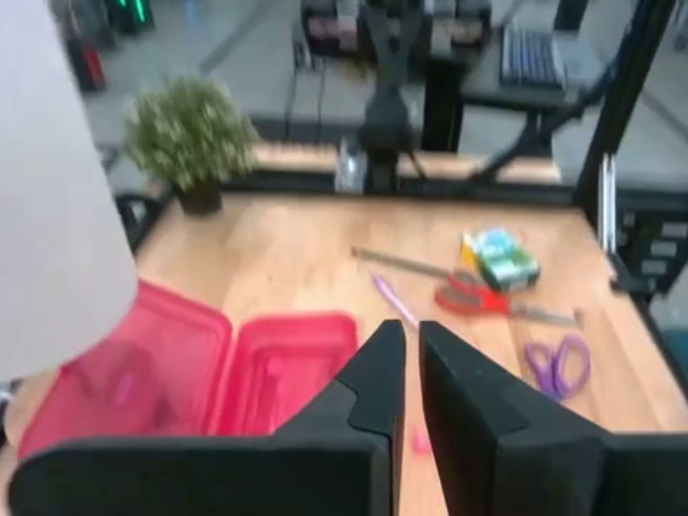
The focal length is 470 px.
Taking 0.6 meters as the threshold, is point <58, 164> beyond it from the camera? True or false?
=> False.
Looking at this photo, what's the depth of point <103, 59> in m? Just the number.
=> 3.32
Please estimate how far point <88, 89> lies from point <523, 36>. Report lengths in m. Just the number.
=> 2.66
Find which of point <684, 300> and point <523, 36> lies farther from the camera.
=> point <684, 300>
